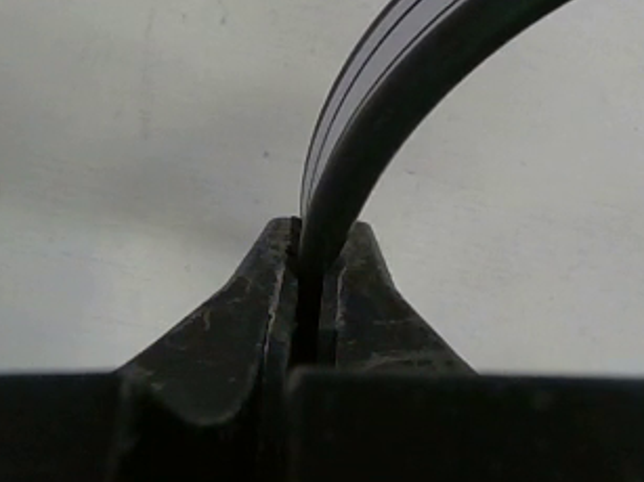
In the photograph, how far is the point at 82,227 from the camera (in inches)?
13.38

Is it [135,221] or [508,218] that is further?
[508,218]

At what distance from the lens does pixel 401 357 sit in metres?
0.086

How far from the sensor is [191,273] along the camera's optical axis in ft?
1.163

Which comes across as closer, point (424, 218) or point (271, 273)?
point (271, 273)

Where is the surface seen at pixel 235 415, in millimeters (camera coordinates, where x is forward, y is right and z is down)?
(65, -7, 13)

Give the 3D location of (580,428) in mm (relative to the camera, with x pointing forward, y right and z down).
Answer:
(34, 10, 7)

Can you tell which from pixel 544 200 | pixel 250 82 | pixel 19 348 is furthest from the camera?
pixel 544 200

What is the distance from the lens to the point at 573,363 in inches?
16.46

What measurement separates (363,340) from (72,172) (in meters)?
0.273

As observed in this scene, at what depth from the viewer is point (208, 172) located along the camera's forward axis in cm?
35.8

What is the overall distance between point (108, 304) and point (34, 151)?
0.069m

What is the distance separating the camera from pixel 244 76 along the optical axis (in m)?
0.364

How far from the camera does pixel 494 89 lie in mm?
407

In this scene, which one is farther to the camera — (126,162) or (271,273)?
(126,162)

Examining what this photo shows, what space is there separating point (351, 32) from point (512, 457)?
1.198 ft

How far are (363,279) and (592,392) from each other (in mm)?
76

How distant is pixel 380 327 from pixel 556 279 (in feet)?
1.119

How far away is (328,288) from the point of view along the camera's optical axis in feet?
0.357

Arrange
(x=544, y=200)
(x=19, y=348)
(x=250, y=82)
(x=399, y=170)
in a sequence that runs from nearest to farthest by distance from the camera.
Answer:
(x=19, y=348) < (x=250, y=82) < (x=399, y=170) < (x=544, y=200)

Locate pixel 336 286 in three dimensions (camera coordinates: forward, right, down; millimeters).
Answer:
(110, 2, 6)

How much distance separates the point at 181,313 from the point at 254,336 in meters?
0.265

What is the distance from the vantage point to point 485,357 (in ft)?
1.316
